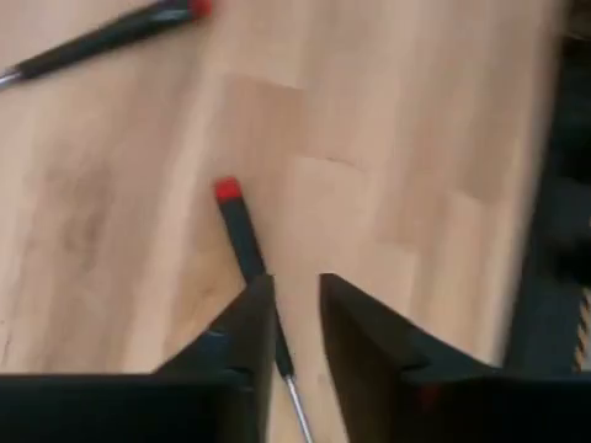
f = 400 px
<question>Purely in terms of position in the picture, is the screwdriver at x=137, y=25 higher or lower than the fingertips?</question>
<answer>Higher.</answer>
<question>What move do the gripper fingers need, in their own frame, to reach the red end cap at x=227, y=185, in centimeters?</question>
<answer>Left by 2.7 cm, up by 0.4 cm and forward by 10.8 cm.</answer>
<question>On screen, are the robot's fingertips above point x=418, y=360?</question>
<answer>Yes.</answer>
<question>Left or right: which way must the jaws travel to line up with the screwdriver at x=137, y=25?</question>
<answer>Left.</answer>
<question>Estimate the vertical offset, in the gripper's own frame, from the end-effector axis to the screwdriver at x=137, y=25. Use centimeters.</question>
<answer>Up by 8.3 cm.</answer>
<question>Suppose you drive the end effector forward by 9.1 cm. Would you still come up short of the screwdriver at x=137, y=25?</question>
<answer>Yes.</answer>
